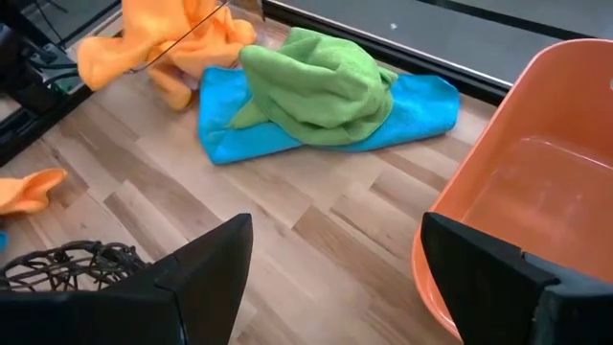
Looking down from my wrist, is the orange bin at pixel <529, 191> off to my left?
(A) No
(B) Yes

A

Check whether the end effector's approach axis comes within 0.039m of the green towel at pixel <320, 84>.
(A) No
(B) Yes

B

What is the lateral distance, with direction, from the gripper tips to the blue towel at pixel <422, 118>?
(A) 0.125m left
(B) 0.125m right

B

